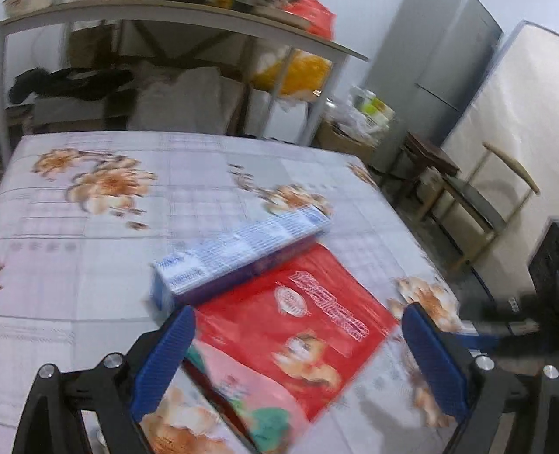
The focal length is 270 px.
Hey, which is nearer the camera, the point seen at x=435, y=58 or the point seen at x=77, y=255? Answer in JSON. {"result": "point seen at x=77, y=255"}
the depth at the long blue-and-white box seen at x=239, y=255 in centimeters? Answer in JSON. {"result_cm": 22.9}
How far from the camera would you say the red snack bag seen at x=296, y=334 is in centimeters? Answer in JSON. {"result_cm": 23.7}
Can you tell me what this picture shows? A gripper with blue fingers is held over a table with a flowery cloth, where a red packet and a long, pale box lie, with a chair and cluttered furniture in the background.
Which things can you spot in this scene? Red packet, long box, floral tablecloth, blue gripper fingers, chair, plastic bags
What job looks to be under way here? The gripper seems to be reaching to pick up something from the table.
